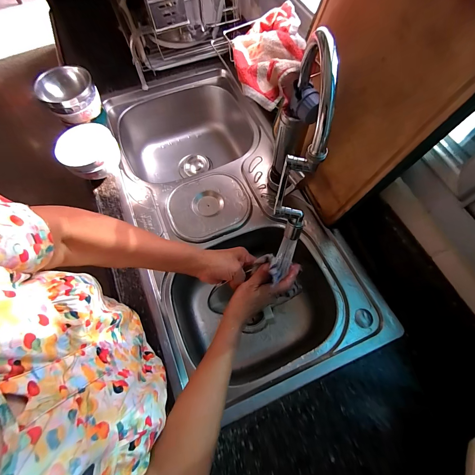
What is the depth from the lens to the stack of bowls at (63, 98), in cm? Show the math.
Edges: (35, 94), (99, 94)
Real size across the view ≈ 15.1 cm
Apparent size = 99 - 35 = 64 px
Focal length ≈ 260 px
Distance from the camera = focal length * real size / apparent size = 260 * 15.1 / 64 = 61.3 cm
